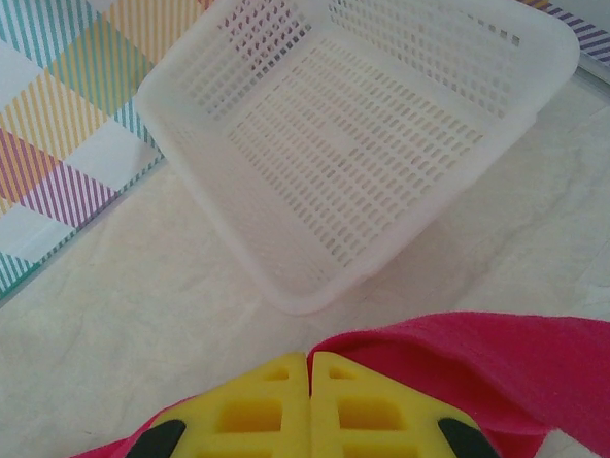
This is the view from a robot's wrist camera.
**Does the basket seen at column 369, row 128 fall at a range of less than 30cm from the camera?**
no

**Tell me the distance from the viewpoint to the spot at pixel column 195, row 332. Roughly is fine. Answer in a sentence.**
The depth at the spot at pixel column 195, row 332 is 42cm.

**what depth is the spot at pixel column 432, row 299 at
Roughly is fine. Answer in a sentence.**
From the lens, the spot at pixel column 432, row 299 is about 33cm away.

**How far does the spot at pixel column 249, row 185 sit from the basket seen at column 369, row 128? Roughly is fine. Answer in a sentence.**
The distance separating the basket seen at column 369, row 128 and the spot at pixel column 249, row 185 is roughly 14cm.

**the depth at the spot at pixel column 262, row 256? Roughly is fine. Answer in a sentence.**
The spot at pixel column 262, row 256 lies at roughly 30cm from the camera.

